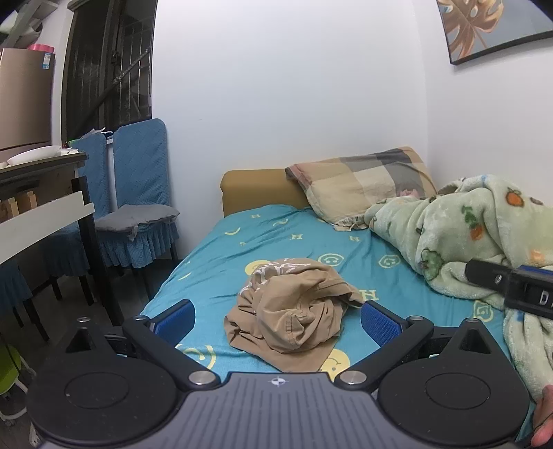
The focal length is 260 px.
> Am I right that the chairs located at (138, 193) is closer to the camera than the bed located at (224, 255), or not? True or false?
false
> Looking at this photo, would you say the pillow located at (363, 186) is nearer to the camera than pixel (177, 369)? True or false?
false
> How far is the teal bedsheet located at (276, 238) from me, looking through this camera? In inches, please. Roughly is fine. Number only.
33
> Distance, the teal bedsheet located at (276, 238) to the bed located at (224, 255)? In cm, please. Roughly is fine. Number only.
19
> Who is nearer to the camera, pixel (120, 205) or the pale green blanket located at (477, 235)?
pale green blanket located at (477, 235)
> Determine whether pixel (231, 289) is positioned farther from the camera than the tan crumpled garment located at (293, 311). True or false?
true
